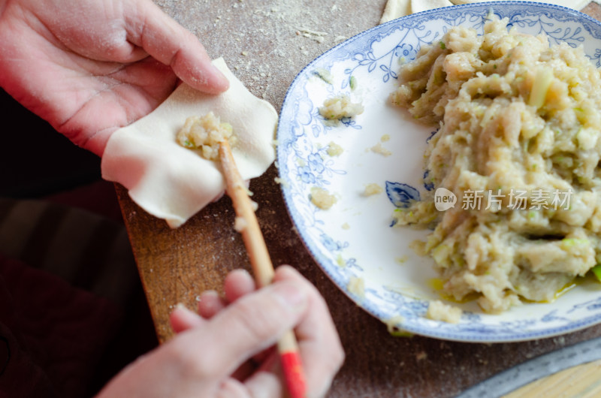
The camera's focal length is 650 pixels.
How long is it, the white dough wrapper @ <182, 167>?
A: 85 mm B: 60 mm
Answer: A
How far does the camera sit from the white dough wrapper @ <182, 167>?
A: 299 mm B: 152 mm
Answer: A
